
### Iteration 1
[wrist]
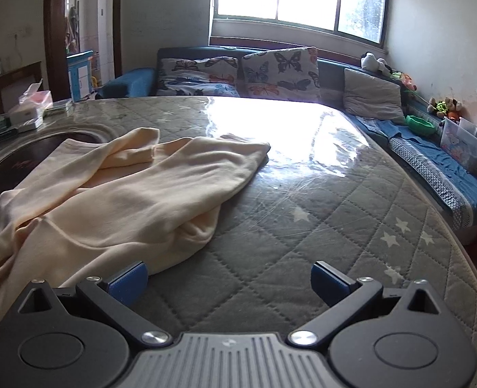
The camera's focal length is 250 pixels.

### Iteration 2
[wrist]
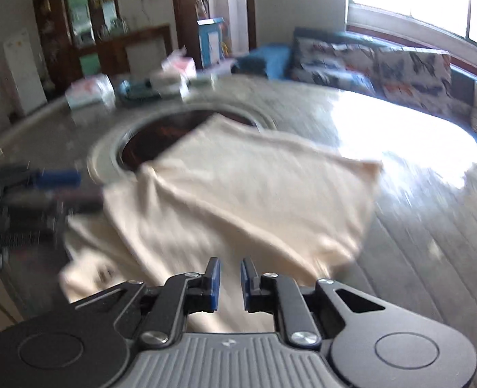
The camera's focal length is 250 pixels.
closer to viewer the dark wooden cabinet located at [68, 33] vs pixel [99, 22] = pixel [99, 22]
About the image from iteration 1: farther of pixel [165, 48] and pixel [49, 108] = pixel [165, 48]
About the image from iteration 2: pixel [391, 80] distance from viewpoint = 148 cm
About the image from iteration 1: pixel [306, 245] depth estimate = 22 cm
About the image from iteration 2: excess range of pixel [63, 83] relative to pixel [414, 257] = 313 cm
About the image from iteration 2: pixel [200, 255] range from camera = 22 cm
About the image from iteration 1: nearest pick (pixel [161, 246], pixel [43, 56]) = pixel [161, 246]
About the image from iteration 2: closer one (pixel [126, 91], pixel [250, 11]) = pixel [126, 91]
